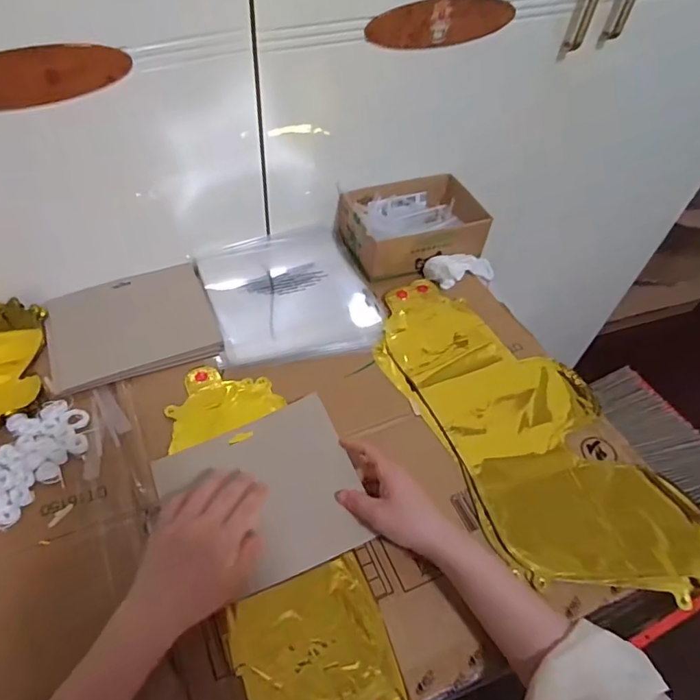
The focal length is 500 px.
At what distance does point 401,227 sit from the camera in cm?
77.3

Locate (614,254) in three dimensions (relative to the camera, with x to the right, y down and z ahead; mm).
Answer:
(683, -244, 1372)

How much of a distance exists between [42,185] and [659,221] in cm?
129.2

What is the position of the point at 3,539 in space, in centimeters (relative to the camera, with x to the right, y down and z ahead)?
(-33.5, 18.3, 44.8)

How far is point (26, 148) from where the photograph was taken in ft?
1.821

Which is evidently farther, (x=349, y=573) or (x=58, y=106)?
(x=58, y=106)

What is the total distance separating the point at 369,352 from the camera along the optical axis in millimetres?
639

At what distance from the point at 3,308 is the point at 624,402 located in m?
1.035

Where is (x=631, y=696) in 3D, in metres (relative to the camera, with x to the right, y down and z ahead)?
(0.200, 0.249, 0.362)

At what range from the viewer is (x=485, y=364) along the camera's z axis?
2.050 feet

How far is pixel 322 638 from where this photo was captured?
425 millimetres

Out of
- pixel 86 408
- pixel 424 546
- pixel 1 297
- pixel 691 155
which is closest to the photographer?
pixel 424 546

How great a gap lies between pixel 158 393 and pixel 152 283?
0.185 meters

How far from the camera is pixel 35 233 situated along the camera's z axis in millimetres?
597

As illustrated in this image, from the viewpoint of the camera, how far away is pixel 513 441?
56.5 centimetres

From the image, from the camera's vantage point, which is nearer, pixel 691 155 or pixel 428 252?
pixel 428 252

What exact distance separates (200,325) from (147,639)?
0.428 metres

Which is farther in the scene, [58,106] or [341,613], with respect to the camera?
[58,106]

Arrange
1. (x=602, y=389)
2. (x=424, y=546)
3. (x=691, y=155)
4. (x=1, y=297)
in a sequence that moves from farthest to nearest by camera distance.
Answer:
(x=691, y=155), (x=602, y=389), (x=1, y=297), (x=424, y=546)

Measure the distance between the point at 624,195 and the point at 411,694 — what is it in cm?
124.3

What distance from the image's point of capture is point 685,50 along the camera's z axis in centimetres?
104.3

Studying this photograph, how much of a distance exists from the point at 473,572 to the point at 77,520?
37.6cm

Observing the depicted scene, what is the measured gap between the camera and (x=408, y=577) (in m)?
0.468
